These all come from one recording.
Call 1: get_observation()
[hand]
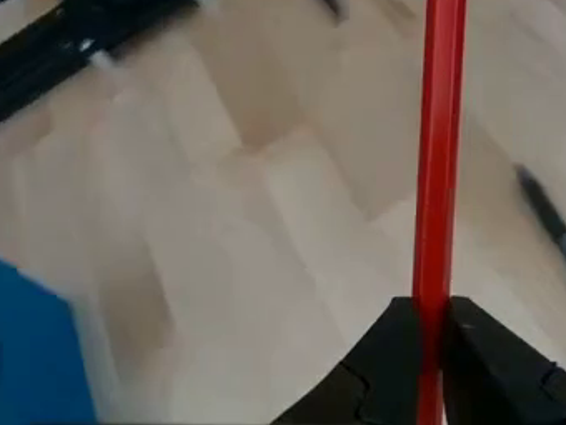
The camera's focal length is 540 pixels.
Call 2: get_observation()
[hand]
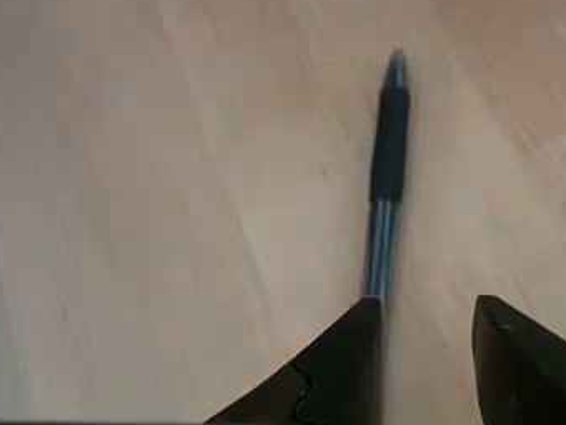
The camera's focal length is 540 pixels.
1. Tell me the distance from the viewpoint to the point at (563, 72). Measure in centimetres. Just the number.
16.7
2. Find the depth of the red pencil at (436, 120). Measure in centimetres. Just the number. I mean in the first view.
9.6
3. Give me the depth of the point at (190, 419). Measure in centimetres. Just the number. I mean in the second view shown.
18.0
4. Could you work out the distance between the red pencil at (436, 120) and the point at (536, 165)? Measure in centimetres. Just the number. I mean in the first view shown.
23.8
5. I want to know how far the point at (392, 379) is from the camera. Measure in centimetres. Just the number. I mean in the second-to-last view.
6.7
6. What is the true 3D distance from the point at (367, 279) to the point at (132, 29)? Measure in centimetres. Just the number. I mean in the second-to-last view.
33.3
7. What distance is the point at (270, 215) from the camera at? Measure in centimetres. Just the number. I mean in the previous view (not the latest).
36.8
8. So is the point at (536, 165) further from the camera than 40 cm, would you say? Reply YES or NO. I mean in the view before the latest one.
NO
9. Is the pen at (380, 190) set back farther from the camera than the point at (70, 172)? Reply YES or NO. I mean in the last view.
NO
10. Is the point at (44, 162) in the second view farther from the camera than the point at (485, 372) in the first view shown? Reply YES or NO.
YES
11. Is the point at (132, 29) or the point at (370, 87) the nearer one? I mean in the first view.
point at (370, 87)
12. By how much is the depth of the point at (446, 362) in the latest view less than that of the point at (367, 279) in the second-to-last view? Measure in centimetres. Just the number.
16.1
